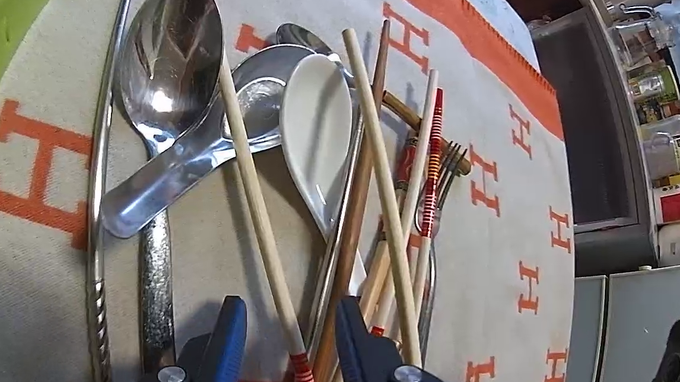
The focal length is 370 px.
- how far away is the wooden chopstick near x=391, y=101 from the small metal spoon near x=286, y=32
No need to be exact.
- about 7 centimeters
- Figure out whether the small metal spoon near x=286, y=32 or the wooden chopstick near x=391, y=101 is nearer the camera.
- the small metal spoon
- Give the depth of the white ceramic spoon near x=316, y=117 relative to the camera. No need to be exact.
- about 15 centimeters
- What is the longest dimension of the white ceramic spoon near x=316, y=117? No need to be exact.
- about 6 centimeters
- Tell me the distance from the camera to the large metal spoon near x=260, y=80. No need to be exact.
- about 15 centimeters
